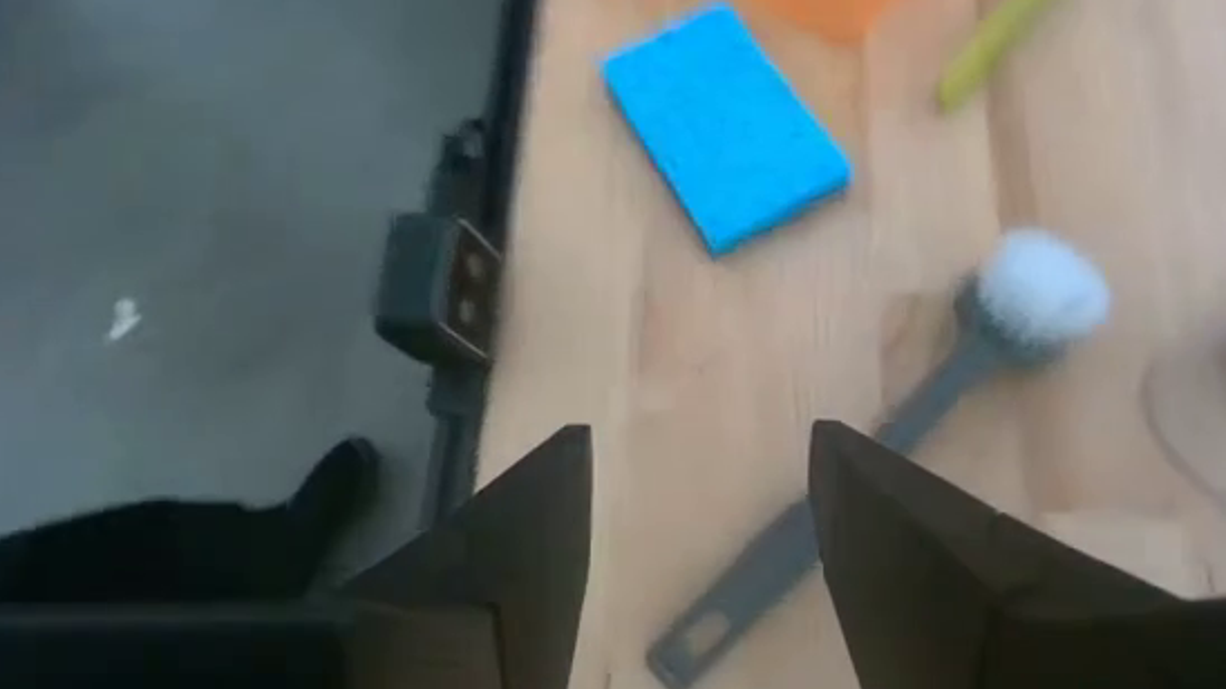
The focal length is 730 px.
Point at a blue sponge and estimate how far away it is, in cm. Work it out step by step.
Location: (750, 159)
Endpoints: (658, 165), (787, 85)
Apparent span = √((787 − 658)² + (165 − 85)²) = 152 px
Actual span ≈ 6.2 cm
Distance = focal length × actual span ÷ apparent span = 730 × 6.2 ÷ 152 = 29.8 cm
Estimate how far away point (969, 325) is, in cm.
24.4
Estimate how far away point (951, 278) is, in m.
0.273
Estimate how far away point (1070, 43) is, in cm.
29.8
